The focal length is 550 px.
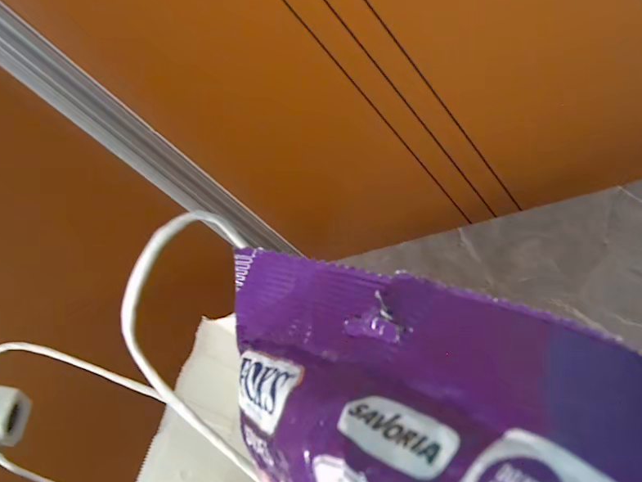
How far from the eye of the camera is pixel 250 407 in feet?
0.329

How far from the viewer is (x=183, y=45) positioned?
2.158ft

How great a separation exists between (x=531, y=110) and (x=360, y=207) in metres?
0.289

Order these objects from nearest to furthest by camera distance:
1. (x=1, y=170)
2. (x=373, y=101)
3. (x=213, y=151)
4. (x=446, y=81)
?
(x=446, y=81) → (x=373, y=101) → (x=1, y=170) → (x=213, y=151)

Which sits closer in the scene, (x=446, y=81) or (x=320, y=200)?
(x=446, y=81)

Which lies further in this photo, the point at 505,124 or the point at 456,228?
the point at 456,228

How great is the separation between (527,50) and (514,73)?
2.6 cm

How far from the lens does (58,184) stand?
2.473 feet

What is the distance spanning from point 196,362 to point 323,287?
321 mm

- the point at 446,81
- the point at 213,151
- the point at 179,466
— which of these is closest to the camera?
the point at 179,466

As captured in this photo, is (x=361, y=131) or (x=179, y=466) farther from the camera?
(x=361, y=131)

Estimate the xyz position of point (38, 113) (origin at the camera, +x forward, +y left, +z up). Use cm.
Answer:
(75.6, 34.4, 14.3)

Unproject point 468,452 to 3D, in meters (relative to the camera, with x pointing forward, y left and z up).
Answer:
(0.068, -0.019, -0.026)

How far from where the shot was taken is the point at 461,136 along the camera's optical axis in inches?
23.58

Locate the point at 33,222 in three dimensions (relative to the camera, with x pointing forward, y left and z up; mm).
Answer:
(726, 342, 15)

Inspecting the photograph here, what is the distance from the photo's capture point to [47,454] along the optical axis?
26.80 inches

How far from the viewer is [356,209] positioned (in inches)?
30.58

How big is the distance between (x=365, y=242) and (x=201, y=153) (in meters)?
0.258

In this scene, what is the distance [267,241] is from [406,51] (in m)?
0.431

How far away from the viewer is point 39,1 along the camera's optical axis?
27.38 inches

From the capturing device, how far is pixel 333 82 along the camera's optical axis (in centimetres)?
61.3

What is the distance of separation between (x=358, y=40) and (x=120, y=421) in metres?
0.531

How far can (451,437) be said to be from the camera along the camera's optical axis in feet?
0.232
